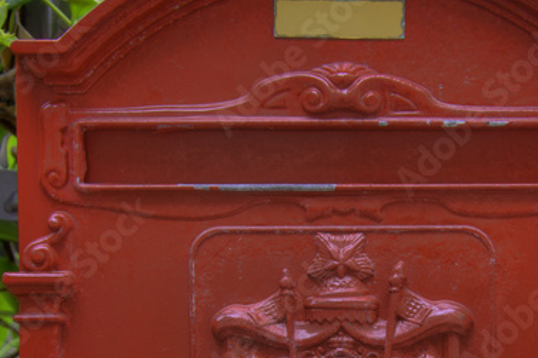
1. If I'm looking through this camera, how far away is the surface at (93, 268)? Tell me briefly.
I'd say 58.8 centimetres.
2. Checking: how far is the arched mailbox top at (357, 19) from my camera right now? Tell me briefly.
Depth: 58.6 centimetres.
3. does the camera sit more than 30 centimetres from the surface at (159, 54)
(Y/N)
Y
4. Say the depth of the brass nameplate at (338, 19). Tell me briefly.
Roughly 58.5 centimetres from the viewpoint.
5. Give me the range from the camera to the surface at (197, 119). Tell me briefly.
Close to 58.3 centimetres.
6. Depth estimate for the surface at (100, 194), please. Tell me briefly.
58.7 centimetres or so.
